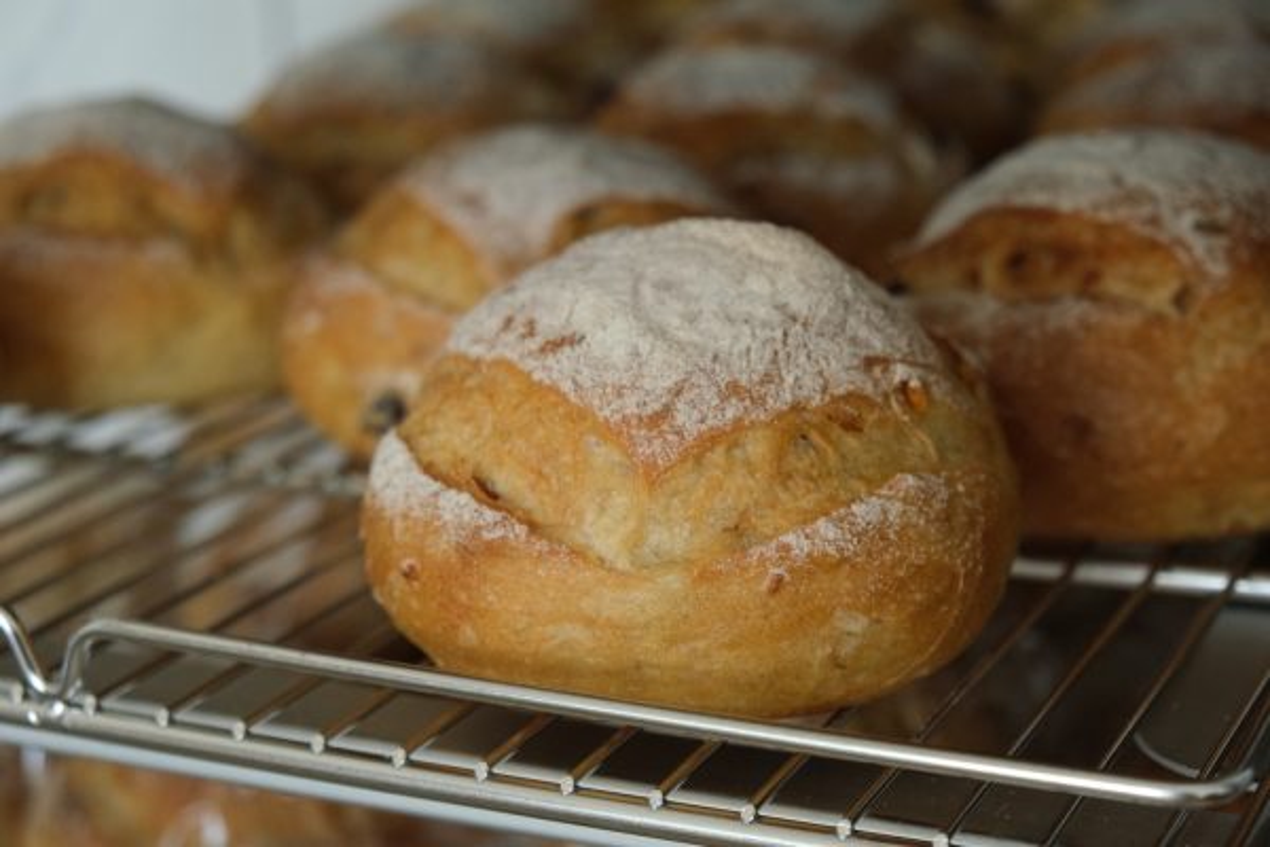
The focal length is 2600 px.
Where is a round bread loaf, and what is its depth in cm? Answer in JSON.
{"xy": [693, 481], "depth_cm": 50.1}
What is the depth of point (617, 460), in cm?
50.5
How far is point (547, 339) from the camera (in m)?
0.524
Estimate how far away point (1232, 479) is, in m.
0.585
